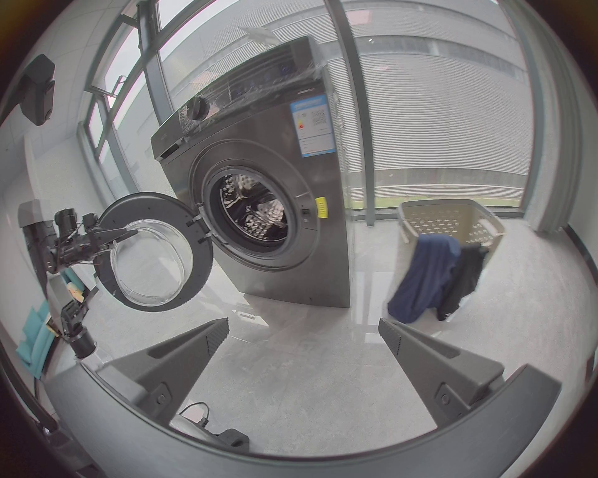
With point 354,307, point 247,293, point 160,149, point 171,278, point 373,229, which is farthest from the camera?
point 373,229

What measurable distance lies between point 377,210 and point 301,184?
0.93 metres

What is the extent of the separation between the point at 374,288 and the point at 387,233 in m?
0.44

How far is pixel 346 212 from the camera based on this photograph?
14.76 inches

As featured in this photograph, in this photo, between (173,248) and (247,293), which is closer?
(173,248)

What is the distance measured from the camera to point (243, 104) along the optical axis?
259mm

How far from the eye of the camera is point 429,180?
0.89m

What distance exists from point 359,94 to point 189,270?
1.09 m

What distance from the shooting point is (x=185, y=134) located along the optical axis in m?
0.32

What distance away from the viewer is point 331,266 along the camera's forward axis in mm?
489

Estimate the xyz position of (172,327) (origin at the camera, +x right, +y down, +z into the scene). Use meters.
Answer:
(-0.745, 0.525, 0.718)

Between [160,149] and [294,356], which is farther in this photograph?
[294,356]

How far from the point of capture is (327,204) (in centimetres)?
36.4

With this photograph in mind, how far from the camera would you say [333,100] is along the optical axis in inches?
9.69

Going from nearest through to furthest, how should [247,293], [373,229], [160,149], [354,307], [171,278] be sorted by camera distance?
[160,149] < [171,278] < [354,307] < [247,293] < [373,229]

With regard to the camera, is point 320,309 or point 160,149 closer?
point 160,149

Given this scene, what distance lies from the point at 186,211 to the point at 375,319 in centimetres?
80.0

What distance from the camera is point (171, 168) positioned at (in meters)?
0.42

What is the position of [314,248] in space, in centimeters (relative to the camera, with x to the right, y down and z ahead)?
(4.4, 2.9, 46.2)

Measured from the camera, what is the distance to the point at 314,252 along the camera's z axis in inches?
18.54

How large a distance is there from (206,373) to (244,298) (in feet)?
1.36

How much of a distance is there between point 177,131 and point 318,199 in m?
0.43

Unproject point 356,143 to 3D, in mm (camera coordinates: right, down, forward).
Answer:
(345, -574, 865)
